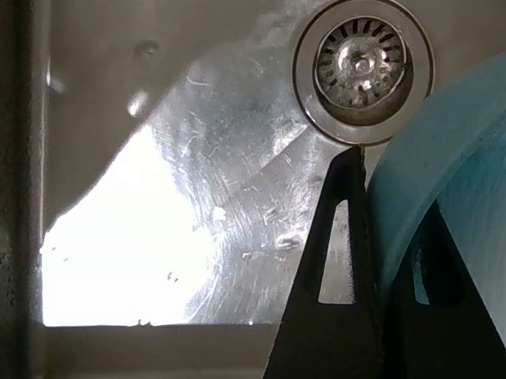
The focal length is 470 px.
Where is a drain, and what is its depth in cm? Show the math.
Position in the image: (362, 57)
Edges: (318, 128), (404, 9)
Size in the image = √((404 - 318)² + (128 - 9)²) = 147 px
Physical size ≈ 11.7 cm
Distance from the camera = focal length · physical size / size in the image = 470 · 11.7 / 147 = 37.4 cm
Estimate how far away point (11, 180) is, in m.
0.29
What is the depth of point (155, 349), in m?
0.37
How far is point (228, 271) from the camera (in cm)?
37.8
